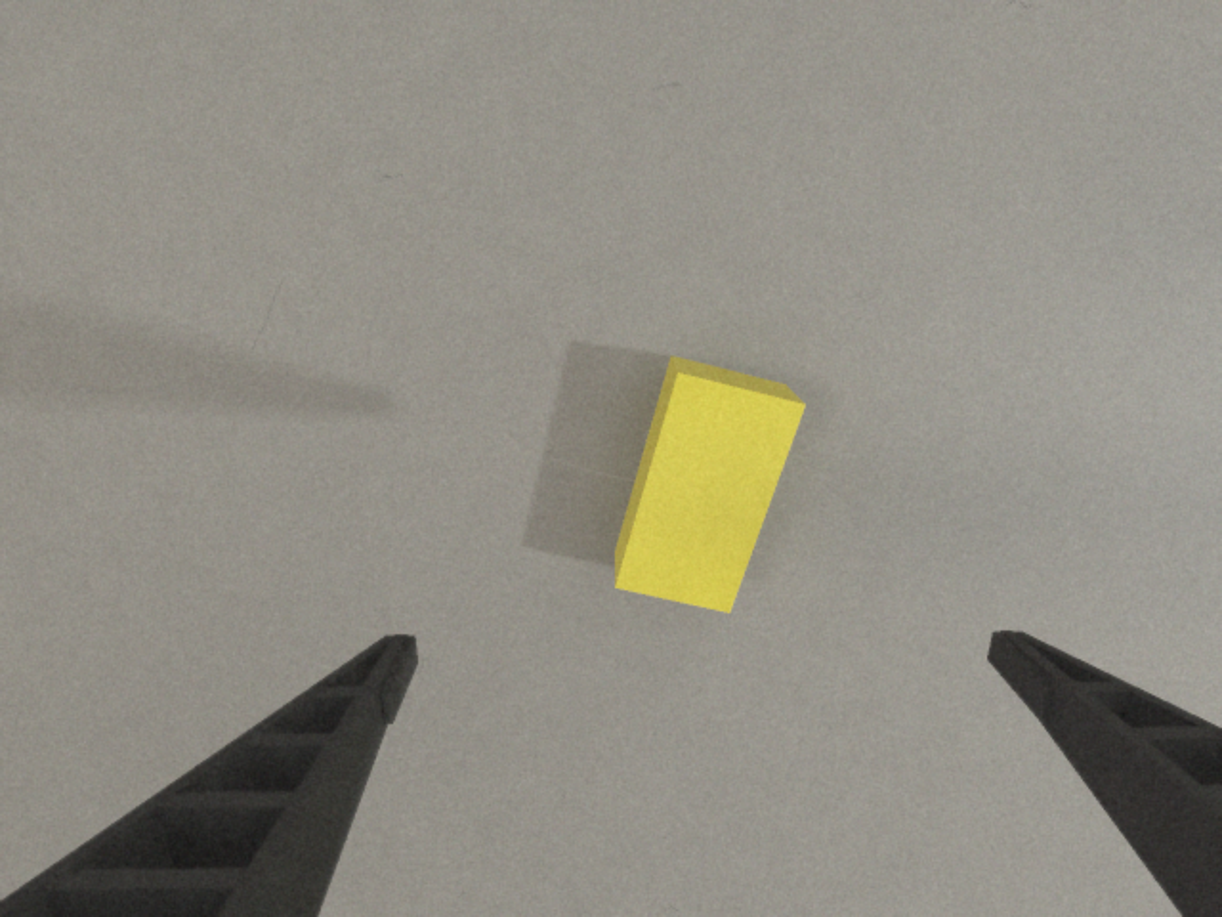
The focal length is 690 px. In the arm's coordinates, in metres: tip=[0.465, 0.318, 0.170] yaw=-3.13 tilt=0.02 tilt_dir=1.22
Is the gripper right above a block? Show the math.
Block: at (705, 484)
Spot straight below the gripper: (669, 485)
Gap right in the image ≈ 0.010 m
Gap up in the image ≈ 0.000 m
Image right, in the arm's axes = (cos(yaw), sin(yaw)) = (cos(-3.13), sin(-3.13)) = (-1.000, -0.012)
Image up, in the arm's axes = (-sin(yaw), cos(yaw)) = (0.012, -1.000)
Move = gap right × image right + gap up × image up = 0.010 × (-1.000, -0.012) + 0.000 × (0.012, -1.000) = (-0.010, 0.000) m
Goal = tip + move = (0.465, 0.318) + (-0.010, 0.000) = (0.455, 0.318) m
Distance to move = √((-0.010)² + 0.000²) = 0.010 m
Lined up (within 0.02 m)? 0.010 < 0.02, so yes
